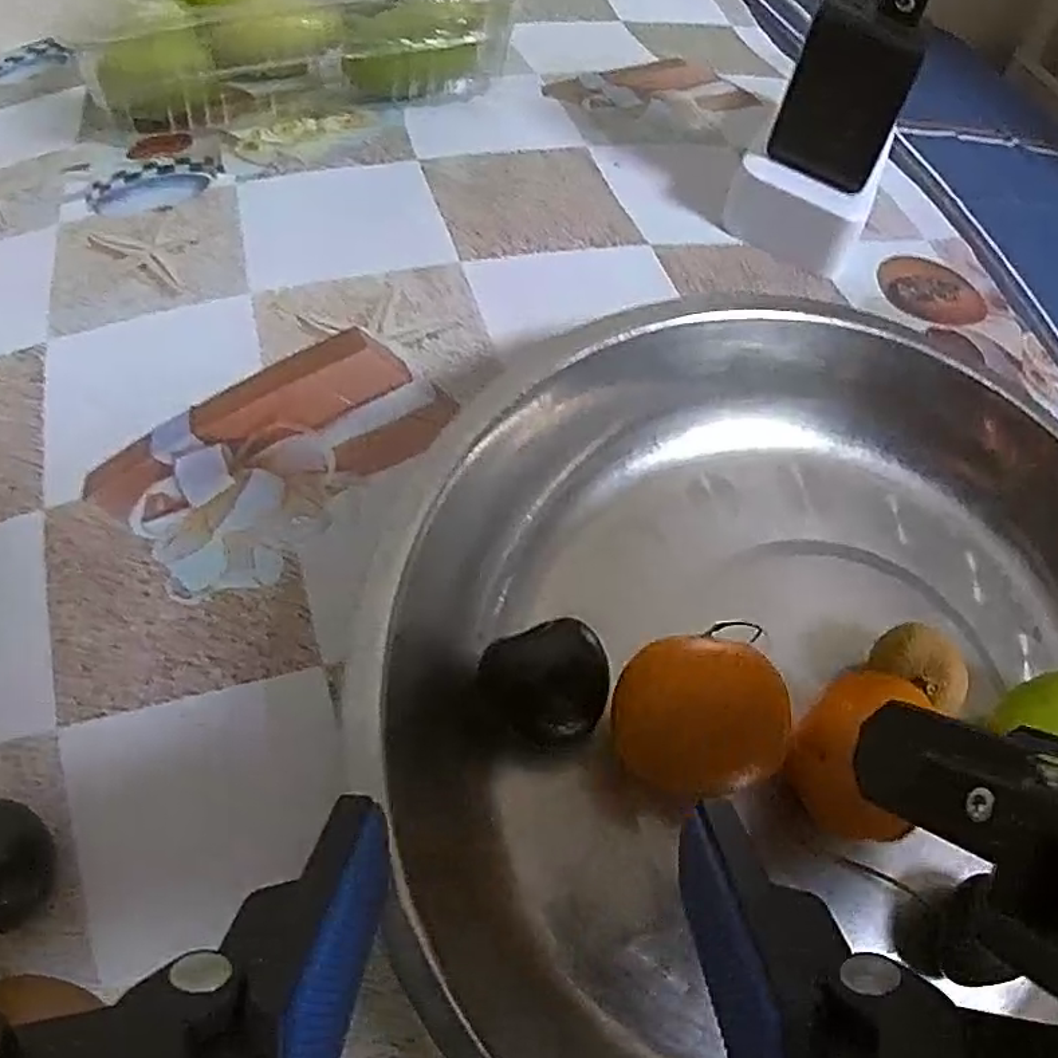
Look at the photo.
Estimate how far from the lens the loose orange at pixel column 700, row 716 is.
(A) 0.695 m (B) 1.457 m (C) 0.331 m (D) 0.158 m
D

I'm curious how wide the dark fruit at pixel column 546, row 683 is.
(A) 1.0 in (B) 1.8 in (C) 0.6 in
A

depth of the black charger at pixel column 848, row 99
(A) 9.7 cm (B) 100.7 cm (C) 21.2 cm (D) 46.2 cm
C

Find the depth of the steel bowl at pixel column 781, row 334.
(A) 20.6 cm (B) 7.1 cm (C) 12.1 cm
A

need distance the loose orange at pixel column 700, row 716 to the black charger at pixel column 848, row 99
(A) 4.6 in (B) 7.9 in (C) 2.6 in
B

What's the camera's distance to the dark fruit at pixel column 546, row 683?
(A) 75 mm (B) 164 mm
B

